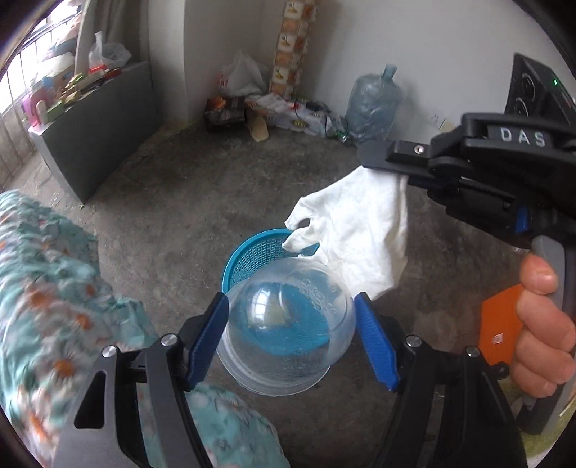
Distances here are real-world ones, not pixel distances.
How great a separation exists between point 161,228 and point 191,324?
0.668 metres

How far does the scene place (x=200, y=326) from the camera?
3.21 inches

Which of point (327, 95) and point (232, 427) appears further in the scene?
point (327, 95)

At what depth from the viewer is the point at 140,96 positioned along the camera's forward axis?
0.625 metres

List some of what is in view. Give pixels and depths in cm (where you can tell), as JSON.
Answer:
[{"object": "bare grey concrete floor", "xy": [187, 202], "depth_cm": 69.7}, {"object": "dark cabinet", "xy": [108, 133]}, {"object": "blue mesh basket", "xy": [252, 252]}, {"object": "white plastic bag", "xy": [241, 77], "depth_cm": 86.8}, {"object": "dark box", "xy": [225, 113], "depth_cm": 80.1}, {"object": "large bluish water bottle", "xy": [373, 103]}]

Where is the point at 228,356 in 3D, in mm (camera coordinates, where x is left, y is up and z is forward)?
(35, -67, 115)

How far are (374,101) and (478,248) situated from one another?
0.969 metres

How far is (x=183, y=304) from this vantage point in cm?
54.2

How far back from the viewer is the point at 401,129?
3.433ft

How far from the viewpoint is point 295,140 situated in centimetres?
94.8

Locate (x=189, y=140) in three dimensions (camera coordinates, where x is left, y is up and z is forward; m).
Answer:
(0.443, 0.460, 0.848)

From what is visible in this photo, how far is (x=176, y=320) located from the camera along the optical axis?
0.516 meters

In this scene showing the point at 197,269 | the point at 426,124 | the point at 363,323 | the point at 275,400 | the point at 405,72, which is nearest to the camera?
the point at 363,323

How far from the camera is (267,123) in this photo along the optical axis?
93.5 centimetres

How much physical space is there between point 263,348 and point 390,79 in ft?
3.695

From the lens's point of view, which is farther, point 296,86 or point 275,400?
point 296,86

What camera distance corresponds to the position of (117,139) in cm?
63.6

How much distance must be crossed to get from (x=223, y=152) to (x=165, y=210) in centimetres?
34.6
